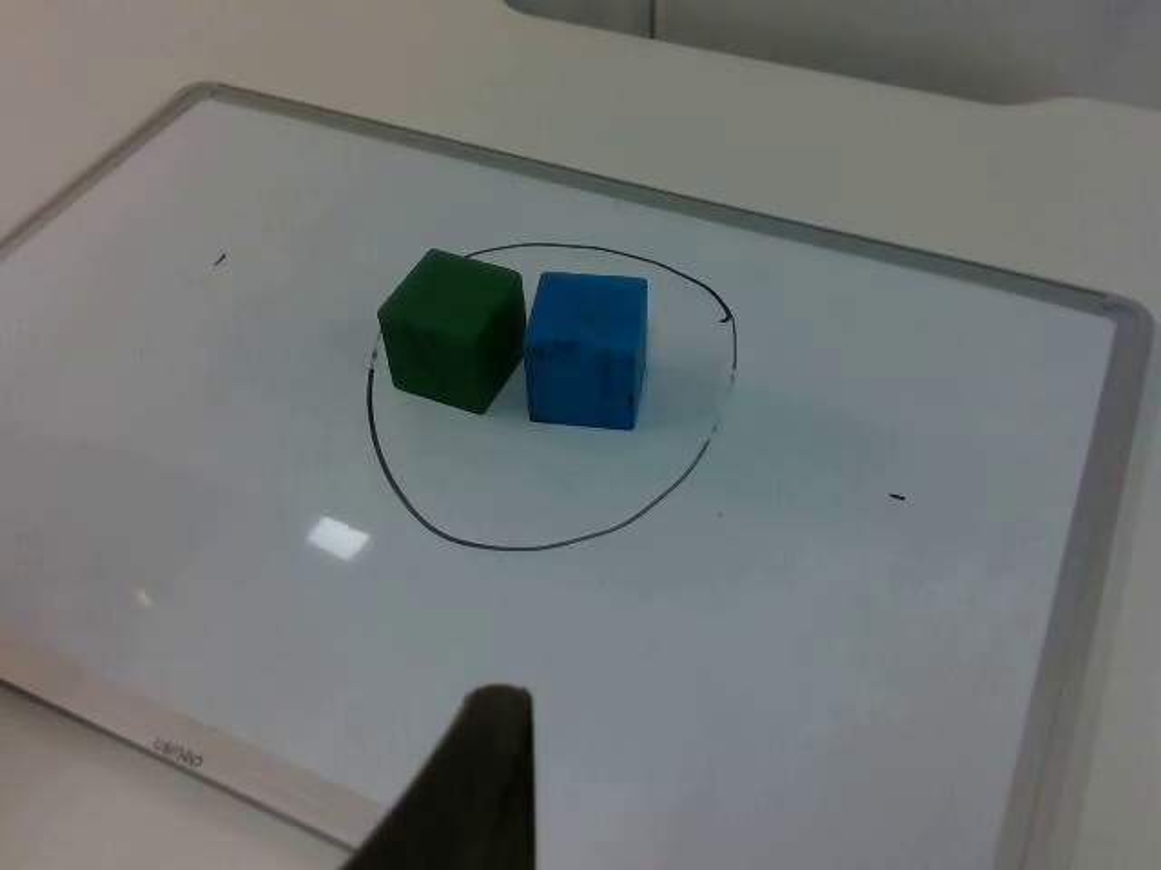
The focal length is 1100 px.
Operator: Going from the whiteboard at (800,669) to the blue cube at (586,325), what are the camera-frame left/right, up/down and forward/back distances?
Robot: Left 81 mm, then up 139 mm, then forward 55 mm
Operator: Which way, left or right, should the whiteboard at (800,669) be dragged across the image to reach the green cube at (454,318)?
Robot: Left
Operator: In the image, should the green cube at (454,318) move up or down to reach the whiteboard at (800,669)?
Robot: Down
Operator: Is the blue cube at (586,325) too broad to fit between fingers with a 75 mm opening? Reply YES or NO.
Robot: NO
